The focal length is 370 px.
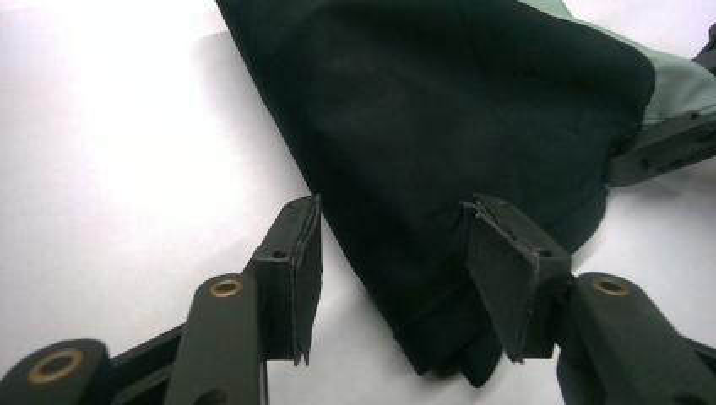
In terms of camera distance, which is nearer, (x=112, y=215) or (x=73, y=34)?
(x=112, y=215)

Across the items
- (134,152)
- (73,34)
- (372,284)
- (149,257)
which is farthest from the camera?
(73,34)

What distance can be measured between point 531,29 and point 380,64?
2.78 inches

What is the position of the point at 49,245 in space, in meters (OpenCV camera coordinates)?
(-0.123, 0.017, 0.145)

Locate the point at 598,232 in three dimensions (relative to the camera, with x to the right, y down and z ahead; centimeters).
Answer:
(10.1, 1.3, 15.3)

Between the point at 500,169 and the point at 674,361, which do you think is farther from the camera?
the point at 500,169

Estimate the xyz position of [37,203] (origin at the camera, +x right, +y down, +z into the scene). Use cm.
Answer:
(-13.9, 0.0, 15.7)

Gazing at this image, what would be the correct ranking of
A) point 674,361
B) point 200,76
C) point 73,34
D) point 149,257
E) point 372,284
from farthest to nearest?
point 73,34 > point 200,76 > point 149,257 > point 372,284 > point 674,361

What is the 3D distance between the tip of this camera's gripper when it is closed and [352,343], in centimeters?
4.4

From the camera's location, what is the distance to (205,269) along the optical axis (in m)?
0.140

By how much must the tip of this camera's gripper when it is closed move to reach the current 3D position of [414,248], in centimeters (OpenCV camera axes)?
(0.9, 0.8, 0.7)

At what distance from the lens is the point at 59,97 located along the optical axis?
0.201 meters

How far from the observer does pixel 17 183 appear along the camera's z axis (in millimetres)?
164

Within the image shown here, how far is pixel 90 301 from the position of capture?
0.431 feet

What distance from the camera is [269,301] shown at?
6.9cm

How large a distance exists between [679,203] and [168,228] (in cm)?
22.3

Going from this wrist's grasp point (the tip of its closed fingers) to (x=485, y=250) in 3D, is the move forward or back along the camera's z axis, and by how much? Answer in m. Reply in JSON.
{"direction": "back", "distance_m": 0.025}

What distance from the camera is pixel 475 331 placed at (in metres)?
0.102

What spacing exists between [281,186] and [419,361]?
0.094 meters

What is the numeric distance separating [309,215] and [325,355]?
58mm

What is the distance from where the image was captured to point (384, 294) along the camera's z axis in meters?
0.117

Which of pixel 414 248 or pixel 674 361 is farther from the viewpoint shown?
pixel 414 248

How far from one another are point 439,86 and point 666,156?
10.0 centimetres

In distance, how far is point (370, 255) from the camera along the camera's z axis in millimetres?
124

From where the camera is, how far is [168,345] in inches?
2.46

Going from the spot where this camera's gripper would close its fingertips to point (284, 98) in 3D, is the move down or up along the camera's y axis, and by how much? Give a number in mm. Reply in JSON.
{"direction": "up", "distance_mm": 56}

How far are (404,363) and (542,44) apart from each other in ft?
0.498
